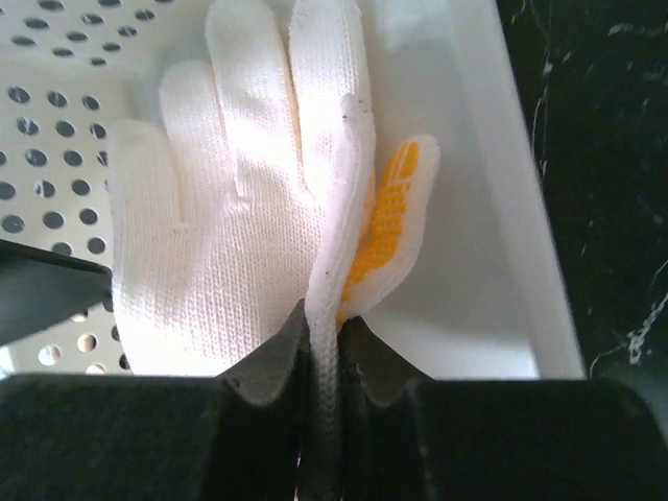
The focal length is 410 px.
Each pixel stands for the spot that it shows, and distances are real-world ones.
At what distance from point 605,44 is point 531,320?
0.084 m

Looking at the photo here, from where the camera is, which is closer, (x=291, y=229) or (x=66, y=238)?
(x=291, y=229)

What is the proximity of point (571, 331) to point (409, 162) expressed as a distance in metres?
0.074

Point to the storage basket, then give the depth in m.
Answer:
(491, 188), 0.131 m

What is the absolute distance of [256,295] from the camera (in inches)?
5.82

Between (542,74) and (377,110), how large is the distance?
54 millimetres

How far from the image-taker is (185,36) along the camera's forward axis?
0.188 m

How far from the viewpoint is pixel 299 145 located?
0.157 m

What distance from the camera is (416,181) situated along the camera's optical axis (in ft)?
0.419

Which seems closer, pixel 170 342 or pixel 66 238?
pixel 170 342

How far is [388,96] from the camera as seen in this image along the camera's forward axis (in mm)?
145

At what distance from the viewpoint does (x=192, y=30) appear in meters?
0.185

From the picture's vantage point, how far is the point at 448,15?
0.129m

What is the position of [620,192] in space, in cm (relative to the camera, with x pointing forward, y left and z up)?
(11.7, -8.2, 1.8)

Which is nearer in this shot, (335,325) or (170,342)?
(335,325)

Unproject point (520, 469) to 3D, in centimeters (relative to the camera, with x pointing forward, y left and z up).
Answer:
(2.9, -1.3, -1.5)

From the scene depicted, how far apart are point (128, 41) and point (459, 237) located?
6.96 inches

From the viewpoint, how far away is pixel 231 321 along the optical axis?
14.4cm
